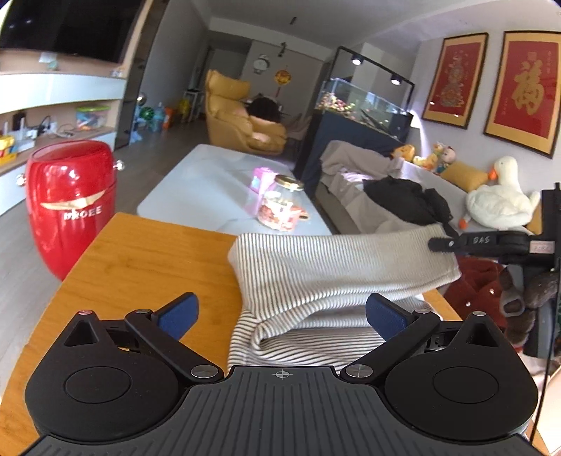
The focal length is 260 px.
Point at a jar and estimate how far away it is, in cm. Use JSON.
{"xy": [279, 211], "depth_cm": 72.5}
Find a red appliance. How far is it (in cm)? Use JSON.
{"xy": [69, 181], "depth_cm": 41.6}
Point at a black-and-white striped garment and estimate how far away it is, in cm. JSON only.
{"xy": [306, 288], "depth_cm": 24.1}
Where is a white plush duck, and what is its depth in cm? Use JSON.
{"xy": [501, 206], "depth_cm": 110.7}
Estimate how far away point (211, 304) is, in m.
0.264
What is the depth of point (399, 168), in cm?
217.8
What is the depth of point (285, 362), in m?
0.194
